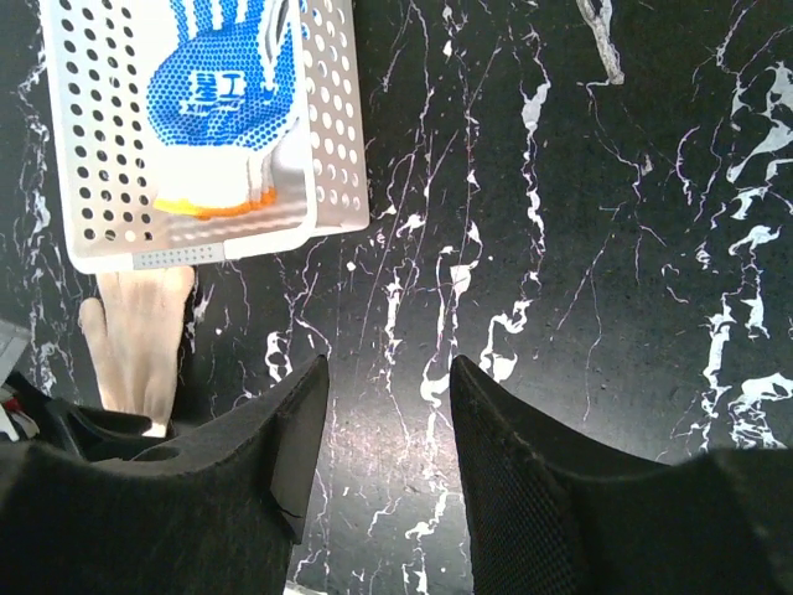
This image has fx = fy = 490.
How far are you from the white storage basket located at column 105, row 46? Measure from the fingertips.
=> 37.7 centimeters
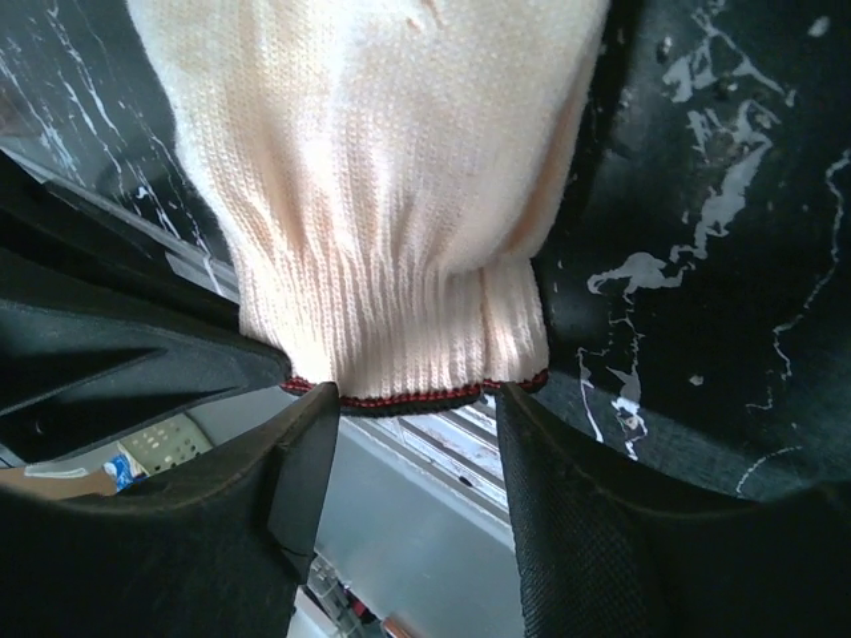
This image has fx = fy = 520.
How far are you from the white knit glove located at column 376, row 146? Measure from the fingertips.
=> 7.0 centimeters
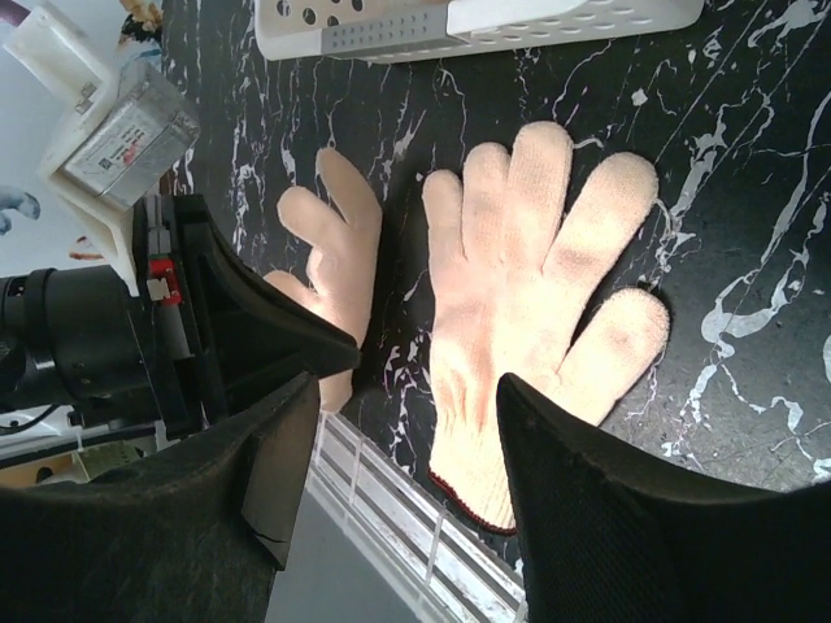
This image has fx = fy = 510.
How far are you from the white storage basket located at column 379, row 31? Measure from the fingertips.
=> 14.5 centimeters
